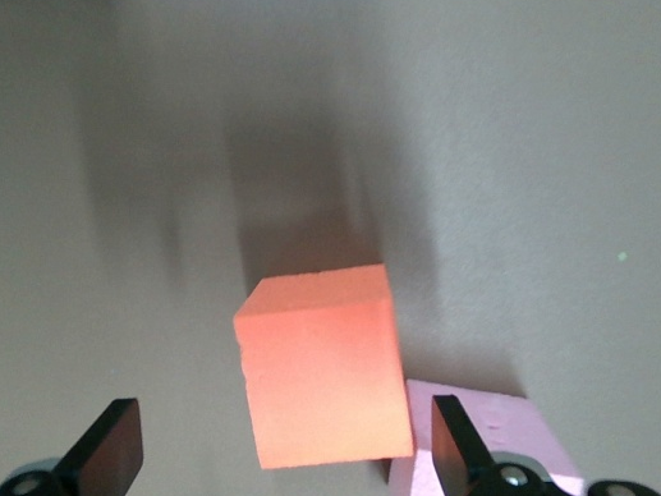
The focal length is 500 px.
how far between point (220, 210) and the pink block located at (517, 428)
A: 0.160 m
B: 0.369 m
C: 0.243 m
A
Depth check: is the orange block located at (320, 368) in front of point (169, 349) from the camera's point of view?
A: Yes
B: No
A
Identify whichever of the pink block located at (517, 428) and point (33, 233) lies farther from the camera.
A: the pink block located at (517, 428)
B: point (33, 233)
B
